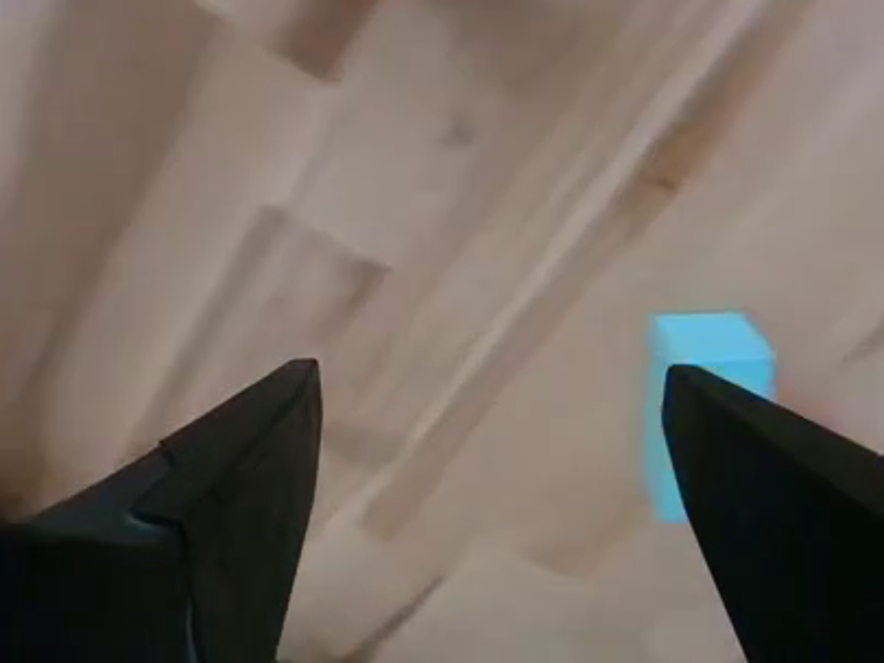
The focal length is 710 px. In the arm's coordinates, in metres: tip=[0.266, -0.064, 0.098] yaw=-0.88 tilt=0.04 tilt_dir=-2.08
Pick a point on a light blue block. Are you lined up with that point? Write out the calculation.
Light blue block: pixel (708, 339)
Going straight down, the gripper lands at: (479, 202)
Offset right in the image ≈ 0.072 m
Offset up in the image ≈ -0.043 m
Image right, in the arm's axes = (cos(yaw), sin(yaw)) = (cos(-0.88), sin(-0.88)) = (0.637, -0.771)
Image up, in the arm's axes = (-sin(yaw), cos(yaw)) = (0.771, 0.637)
Move = offset right * image right + offset up * image up = 0.072 * (0.637, -0.771) + (-0.043) * (0.771, 0.637) = (0.013, -0.083) m
Goal = tip + move = (0.266, -0.064) + (0.013, -0.083) = (0.279, -0.147) m
Length of the move = sqrt(0.013^2 + (-0.083)^2) = 0.084 m
Lined up (within 0.02 m)? 0.084 >= 0.02, so no
